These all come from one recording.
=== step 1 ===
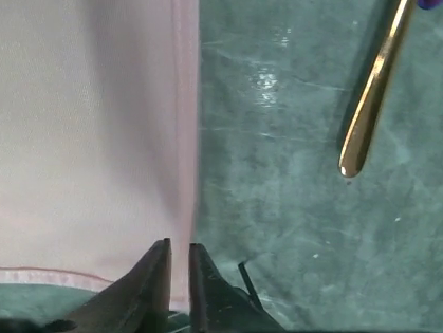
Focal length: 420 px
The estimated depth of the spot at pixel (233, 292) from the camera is 9.6 cm.
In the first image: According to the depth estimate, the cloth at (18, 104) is 14.5 cm from the camera.
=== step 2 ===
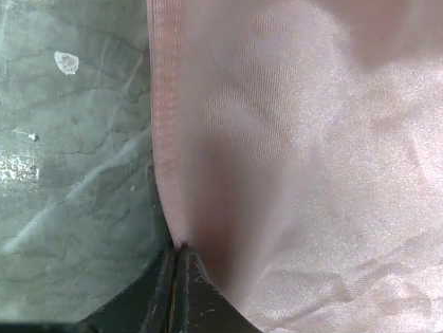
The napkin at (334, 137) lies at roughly 14.9 cm from the camera.
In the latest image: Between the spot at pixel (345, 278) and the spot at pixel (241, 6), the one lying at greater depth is the spot at pixel (345, 278).
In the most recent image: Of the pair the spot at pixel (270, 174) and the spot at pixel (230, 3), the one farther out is the spot at pixel (270, 174).
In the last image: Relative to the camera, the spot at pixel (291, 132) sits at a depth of 14.4 cm.
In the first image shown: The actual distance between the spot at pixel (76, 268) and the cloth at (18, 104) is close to 9.5 cm.
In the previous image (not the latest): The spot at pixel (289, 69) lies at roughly 15.1 cm from the camera.
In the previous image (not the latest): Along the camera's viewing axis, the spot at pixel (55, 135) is 15.5 cm out.
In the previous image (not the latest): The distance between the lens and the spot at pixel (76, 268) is 20.5 cm.
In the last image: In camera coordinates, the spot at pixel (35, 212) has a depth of 13.3 cm.
